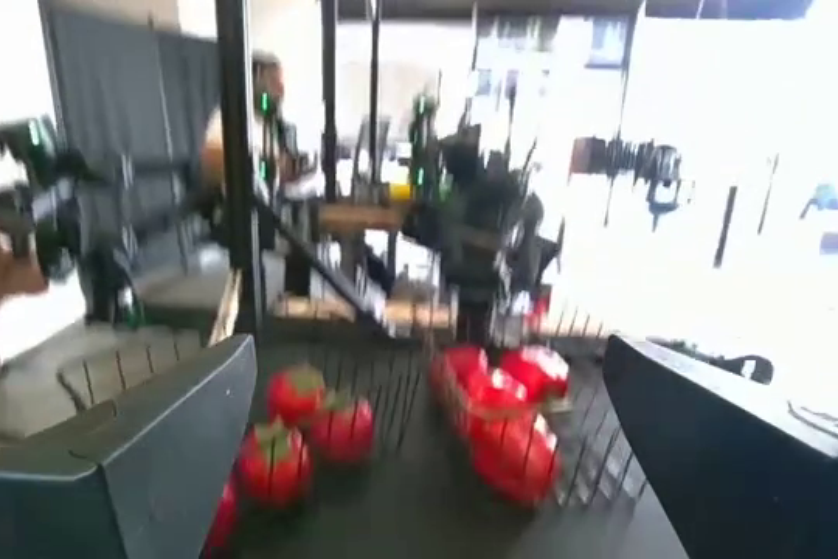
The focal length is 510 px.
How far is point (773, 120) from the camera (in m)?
2.973
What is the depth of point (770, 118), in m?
2.970
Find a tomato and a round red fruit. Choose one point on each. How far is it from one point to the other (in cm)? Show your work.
Tomato: at (275, 458), depth ≈ 44.4 cm
Round red fruit: at (343, 424), depth ≈ 50.1 cm
Difference across the image ≈ 5.6 cm
Depth difference = 50.1 − 44.4 = 5.7 cm
Distance = √(difference across the image² + depth difference²) = √(5.6² + 5.7²) = 8.0 cm
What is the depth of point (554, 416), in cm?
62.7
